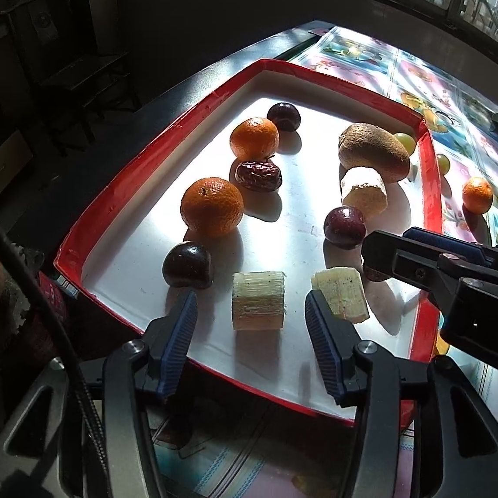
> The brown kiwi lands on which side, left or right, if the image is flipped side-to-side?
left
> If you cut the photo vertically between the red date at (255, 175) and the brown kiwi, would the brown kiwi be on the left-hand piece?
no
